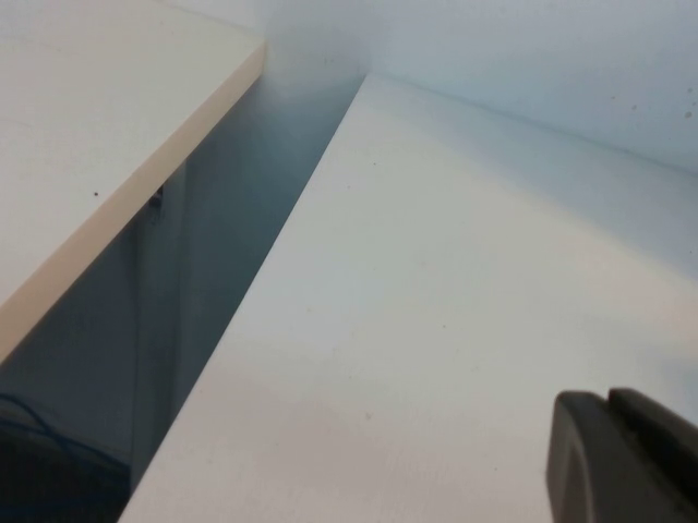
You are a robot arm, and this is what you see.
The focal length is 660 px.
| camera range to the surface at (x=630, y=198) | 51.6 cm |
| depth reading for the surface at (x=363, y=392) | 30.4 cm |
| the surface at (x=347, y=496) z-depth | 26.2 cm |
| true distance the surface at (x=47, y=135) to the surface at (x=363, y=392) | 25.4 cm |
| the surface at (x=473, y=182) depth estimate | 48.0 cm |
